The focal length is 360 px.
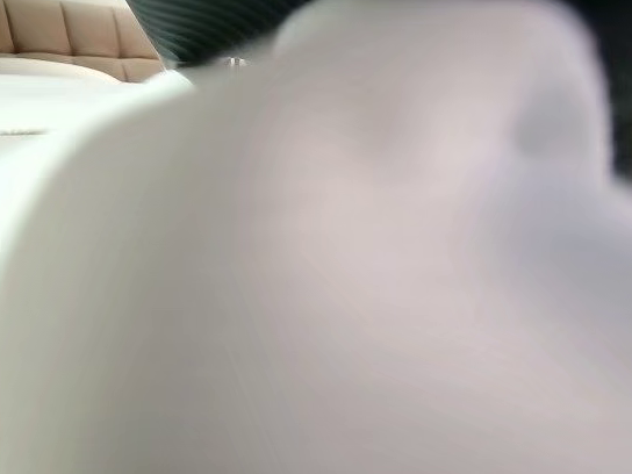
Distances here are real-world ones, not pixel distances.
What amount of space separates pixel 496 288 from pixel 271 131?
38 mm

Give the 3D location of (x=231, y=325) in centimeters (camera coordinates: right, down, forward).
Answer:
(-1.1, 1.2, 4.7)

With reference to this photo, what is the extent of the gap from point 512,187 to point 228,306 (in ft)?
0.14

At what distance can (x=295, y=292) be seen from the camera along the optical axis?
4.8 cm

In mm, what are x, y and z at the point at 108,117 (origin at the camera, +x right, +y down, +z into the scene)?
(-41, -23, 74)

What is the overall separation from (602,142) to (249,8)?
61 mm

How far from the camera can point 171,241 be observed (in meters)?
0.05

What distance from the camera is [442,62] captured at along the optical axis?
5.4 centimetres

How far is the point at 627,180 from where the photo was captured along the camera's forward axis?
0.216 feet

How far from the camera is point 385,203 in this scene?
52 millimetres

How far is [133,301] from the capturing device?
0.167ft

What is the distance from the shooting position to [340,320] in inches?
1.81

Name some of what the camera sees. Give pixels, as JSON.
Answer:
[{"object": "white garment", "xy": [334, 302]}, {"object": "padded headboard", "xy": [19, 30]}]

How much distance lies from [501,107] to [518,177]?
0.41 inches

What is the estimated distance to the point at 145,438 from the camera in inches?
1.72
